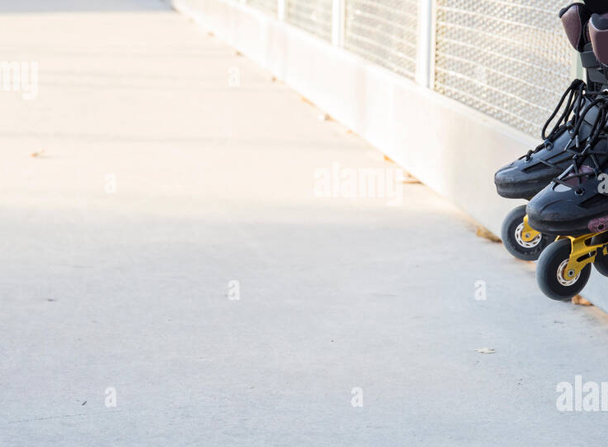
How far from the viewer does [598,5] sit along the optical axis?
8.85 ft

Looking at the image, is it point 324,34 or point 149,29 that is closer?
point 324,34

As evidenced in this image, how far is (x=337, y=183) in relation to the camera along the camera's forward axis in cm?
511

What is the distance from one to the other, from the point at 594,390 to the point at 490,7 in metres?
2.03

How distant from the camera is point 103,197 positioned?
4855 millimetres

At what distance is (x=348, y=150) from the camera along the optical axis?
586cm

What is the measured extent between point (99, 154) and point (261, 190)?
1.09 metres

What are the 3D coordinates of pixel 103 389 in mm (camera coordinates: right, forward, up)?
(-443, 2792, -369)

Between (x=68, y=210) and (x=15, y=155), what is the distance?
1.21 m

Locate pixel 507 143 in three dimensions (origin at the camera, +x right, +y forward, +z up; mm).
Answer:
(657, 4014, 259)

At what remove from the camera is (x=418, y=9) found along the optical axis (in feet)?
17.2

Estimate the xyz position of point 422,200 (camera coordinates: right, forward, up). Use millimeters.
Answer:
(456, 4782, 90)

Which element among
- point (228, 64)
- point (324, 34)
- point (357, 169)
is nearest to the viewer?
point (357, 169)

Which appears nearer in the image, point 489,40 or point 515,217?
point 515,217

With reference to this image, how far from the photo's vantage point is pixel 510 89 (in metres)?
4.26

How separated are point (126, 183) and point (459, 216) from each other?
4.70ft

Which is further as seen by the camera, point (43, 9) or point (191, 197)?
point (43, 9)

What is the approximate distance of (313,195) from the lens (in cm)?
489

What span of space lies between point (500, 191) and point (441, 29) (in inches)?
92.2

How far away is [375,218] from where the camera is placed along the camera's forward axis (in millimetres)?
4489

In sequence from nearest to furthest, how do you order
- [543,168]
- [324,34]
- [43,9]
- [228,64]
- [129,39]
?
1. [543,168]
2. [324,34]
3. [228,64]
4. [129,39]
5. [43,9]

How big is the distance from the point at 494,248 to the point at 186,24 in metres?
9.11

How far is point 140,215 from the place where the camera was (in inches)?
179
